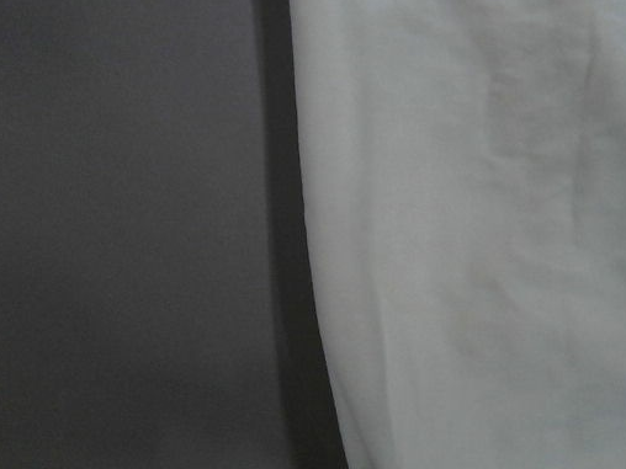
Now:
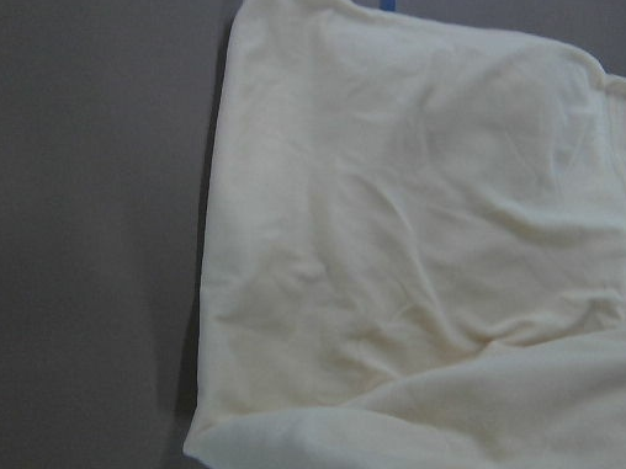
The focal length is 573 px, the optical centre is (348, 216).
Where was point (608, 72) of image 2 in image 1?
out of view
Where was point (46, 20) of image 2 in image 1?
out of view
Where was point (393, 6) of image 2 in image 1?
out of view
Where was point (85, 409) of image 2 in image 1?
out of view
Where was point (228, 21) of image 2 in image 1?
out of view
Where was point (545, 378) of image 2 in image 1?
out of view
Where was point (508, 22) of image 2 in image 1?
out of view
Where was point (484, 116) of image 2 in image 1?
out of view
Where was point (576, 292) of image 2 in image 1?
out of view
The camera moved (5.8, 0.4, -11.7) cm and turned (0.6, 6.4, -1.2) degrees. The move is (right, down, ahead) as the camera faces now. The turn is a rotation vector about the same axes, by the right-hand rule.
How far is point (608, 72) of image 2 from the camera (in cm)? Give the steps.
Match in image 1: out of view, so can't triangulate
Depth ≈ 41.1 cm
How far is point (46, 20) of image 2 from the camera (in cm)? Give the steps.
Match in image 1: out of view, so can't triangulate
Depth ≈ 28.3 cm
